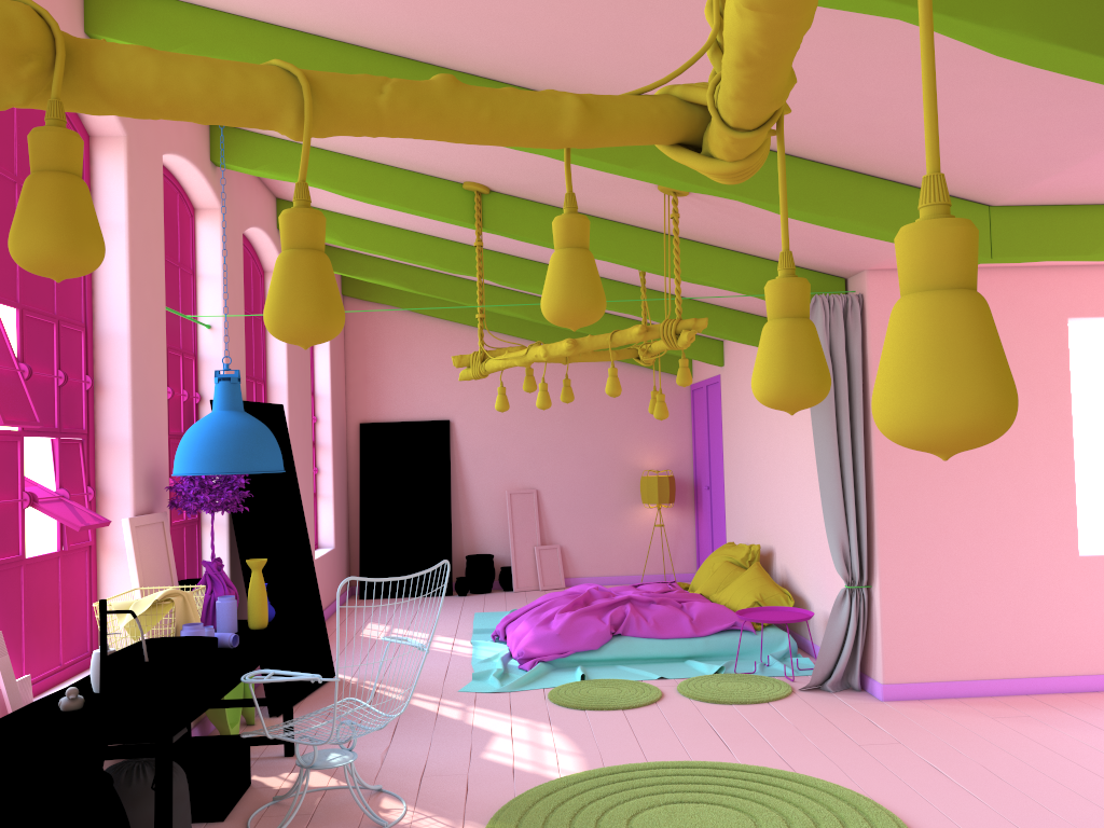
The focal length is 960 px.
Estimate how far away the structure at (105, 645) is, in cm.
393.5
